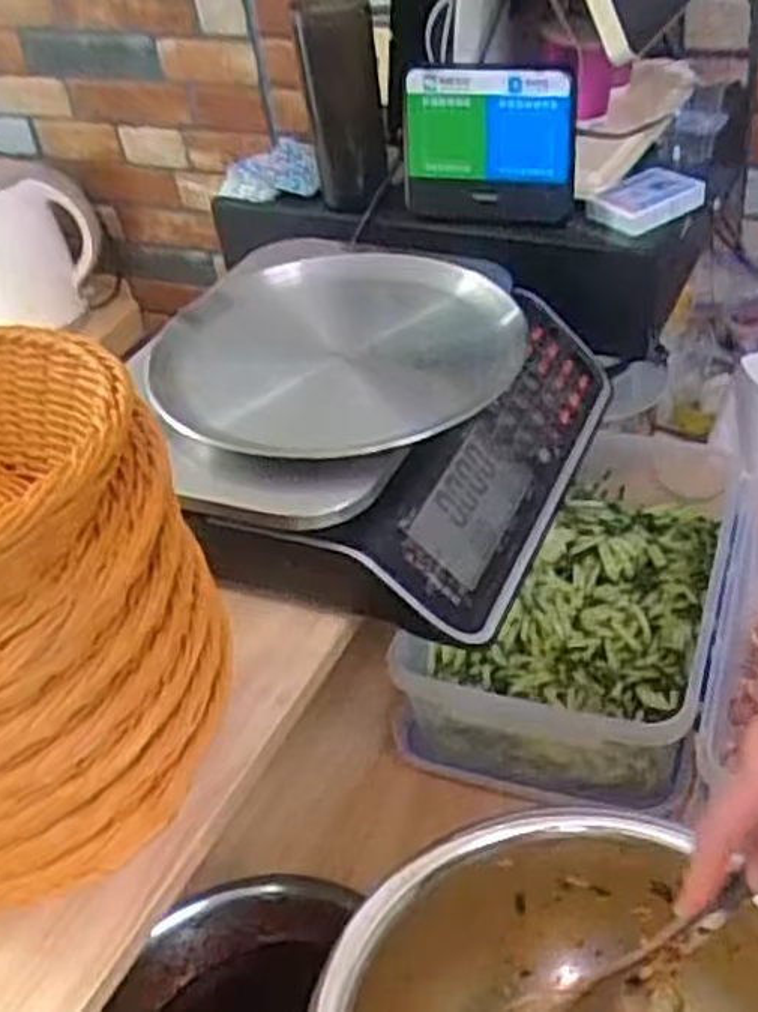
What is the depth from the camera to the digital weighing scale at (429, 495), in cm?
73.0
